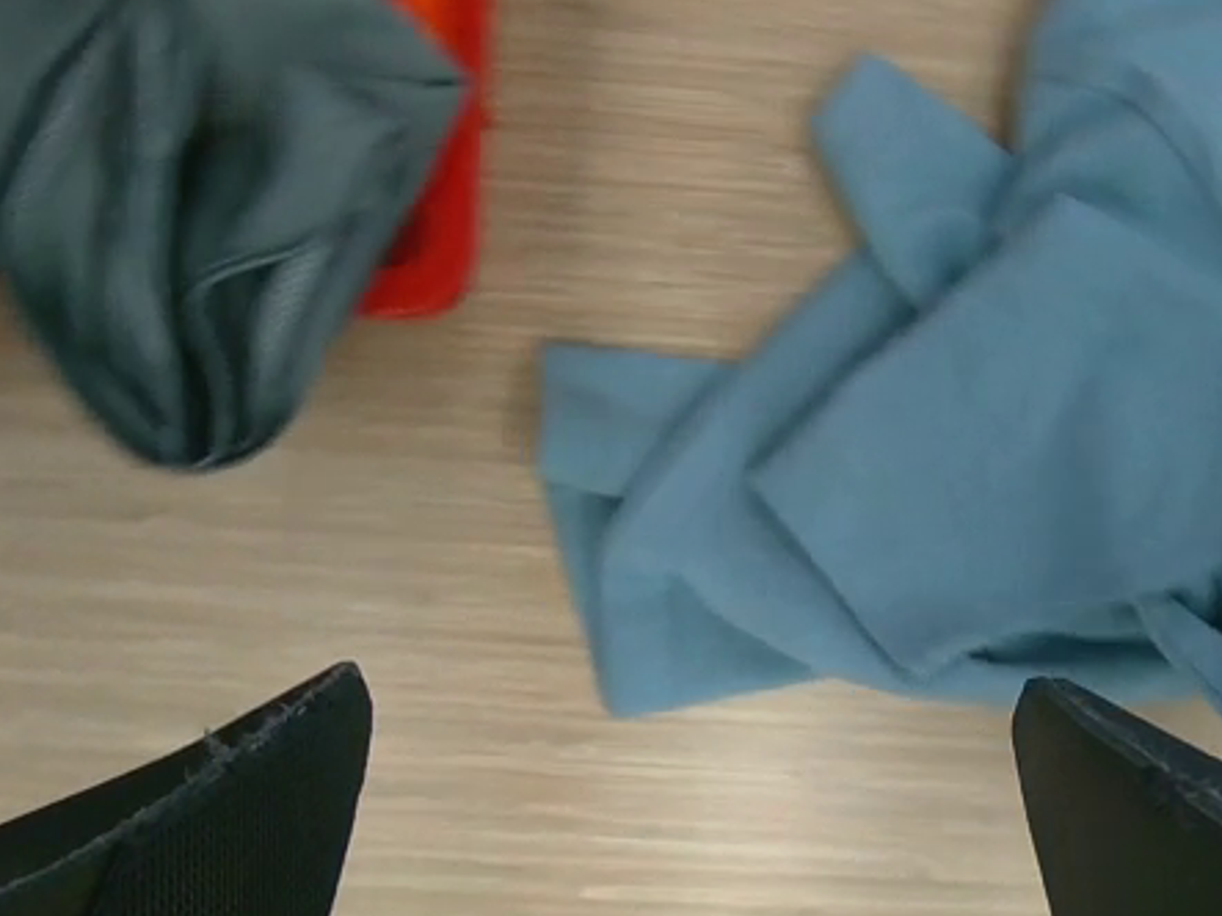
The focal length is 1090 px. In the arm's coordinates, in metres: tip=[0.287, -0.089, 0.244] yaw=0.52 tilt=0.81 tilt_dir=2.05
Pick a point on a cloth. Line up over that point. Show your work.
Cloth: at (1179, 393)
Where the gripper would land: (680, 572)
Error right in the image: about 0.160 m
Error up in the image: about 0.060 m
Image right, in the arm's axes = (cos(yaw), sin(yaw)) = (cos(0.52), sin(0.52)) = (0.868, 0.497)
Image up, in the arm's axes = (-sin(yaw), cos(yaw)) = (-0.497, 0.868)
Move = error right * image right + error up * image up = 0.160 * (0.868, 0.497) + 0.060 * (-0.497, 0.868) = (0.109, 0.132) m
New position = tip + move = (0.287, -0.089) + (0.109, 0.132) = (0.396, 0.043) m
Distance to move = sqrt(0.109^2 + 0.132^2) = 0.171 m
Lined up before moving (within 0.02 m)? 0.171 >= 0.02, so no
